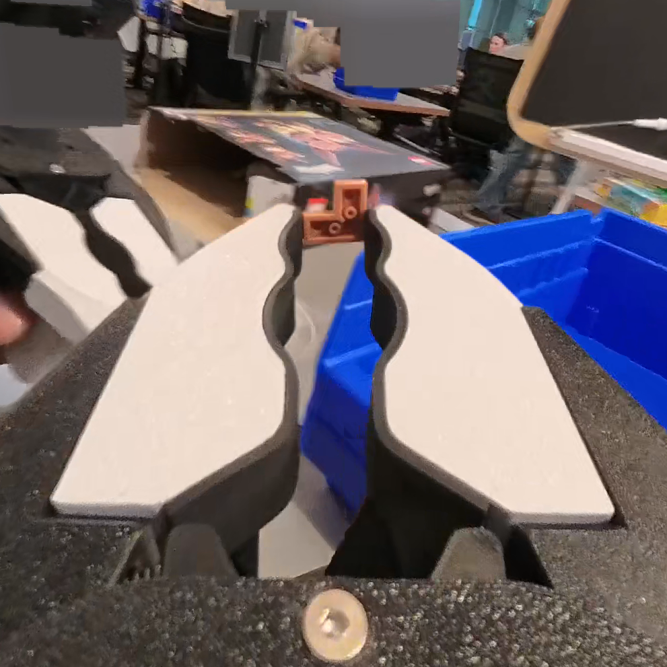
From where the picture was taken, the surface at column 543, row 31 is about 20.8 inches away.
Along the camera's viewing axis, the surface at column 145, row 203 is 10.1 inches out.
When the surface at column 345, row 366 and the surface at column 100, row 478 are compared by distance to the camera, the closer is the surface at column 100, row 478.
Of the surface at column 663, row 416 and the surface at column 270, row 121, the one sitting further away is the surface at column 270, row 121.
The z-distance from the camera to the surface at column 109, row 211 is 9.2 inches.
